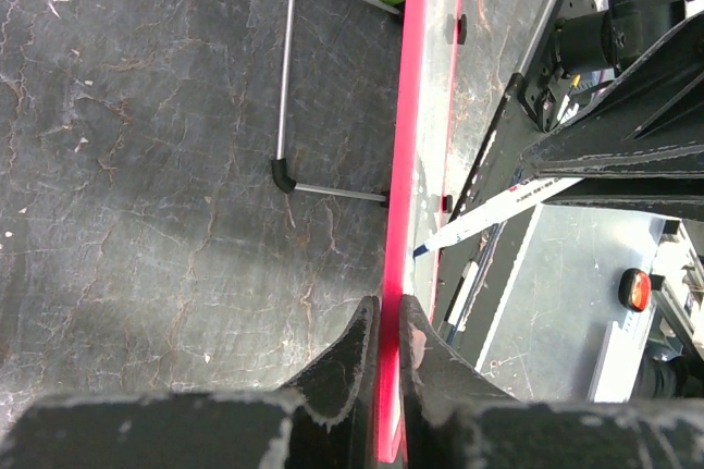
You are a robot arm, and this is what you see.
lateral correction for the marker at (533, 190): right
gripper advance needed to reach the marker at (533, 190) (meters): 0.048
